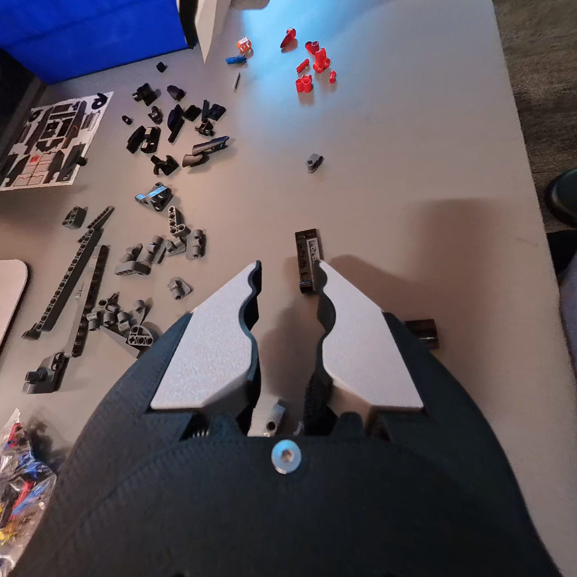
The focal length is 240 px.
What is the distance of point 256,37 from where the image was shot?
0.283m

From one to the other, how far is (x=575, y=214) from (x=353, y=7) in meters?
1.006

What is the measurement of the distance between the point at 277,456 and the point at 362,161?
0.210 metres

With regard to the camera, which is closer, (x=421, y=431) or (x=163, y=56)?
(x=421, y=431)

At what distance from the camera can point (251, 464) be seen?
48 millimetres

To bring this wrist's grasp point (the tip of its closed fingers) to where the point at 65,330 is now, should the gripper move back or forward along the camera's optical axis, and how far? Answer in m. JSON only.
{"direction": "forward", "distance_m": 0.065}

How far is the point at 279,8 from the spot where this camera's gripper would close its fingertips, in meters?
0.348

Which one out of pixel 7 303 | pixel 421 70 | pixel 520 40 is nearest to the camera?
pixel 421 70

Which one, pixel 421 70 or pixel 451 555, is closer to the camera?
pixel 451 555

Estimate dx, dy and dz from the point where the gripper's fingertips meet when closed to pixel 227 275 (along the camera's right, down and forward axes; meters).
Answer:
(-0.049, 0.005, 0.042)

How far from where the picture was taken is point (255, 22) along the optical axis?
29.3cm

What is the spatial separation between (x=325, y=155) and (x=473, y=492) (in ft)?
0.729

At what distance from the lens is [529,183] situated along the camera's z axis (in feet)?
0.522

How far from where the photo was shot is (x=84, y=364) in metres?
0.200

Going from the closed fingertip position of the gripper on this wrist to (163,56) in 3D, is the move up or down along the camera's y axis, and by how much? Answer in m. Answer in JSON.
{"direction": "up", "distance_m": 0.293}

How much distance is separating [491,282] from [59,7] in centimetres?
51.9

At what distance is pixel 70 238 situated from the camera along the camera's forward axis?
0.253 m

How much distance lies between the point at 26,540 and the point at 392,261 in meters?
0.300

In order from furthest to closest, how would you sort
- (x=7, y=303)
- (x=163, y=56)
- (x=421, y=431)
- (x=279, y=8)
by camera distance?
(x=163, y=56)
(x=279, y=8)
(x=7, y=303)
(x=421, y=431)

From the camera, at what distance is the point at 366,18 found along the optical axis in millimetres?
248

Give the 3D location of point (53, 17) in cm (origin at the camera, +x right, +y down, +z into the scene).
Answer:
(-27.9, -32.2, 28.8)

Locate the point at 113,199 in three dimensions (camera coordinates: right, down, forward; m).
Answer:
(-0.185, -0.094, 0.256)

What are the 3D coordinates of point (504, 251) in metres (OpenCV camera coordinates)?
(0.135, -0.023, 0.151)

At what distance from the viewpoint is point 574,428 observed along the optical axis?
119 millimetres

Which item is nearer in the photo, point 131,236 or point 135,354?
point 135,354

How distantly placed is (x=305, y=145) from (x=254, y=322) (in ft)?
0.592

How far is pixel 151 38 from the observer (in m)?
0.303
